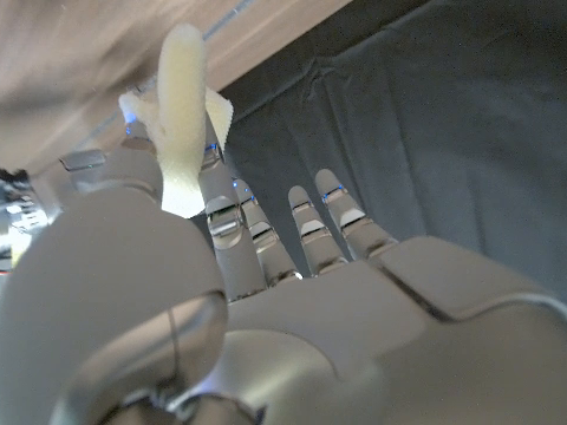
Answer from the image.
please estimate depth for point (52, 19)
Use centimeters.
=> 18.3 centimetres
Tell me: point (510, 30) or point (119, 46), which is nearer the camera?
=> point (119, 46)
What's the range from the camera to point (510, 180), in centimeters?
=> 51.2 centimetres
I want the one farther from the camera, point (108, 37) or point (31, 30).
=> point (108, 37)
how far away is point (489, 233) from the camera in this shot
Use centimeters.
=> 55.5 centimetres
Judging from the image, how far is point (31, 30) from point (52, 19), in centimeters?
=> 1.8 centimetres
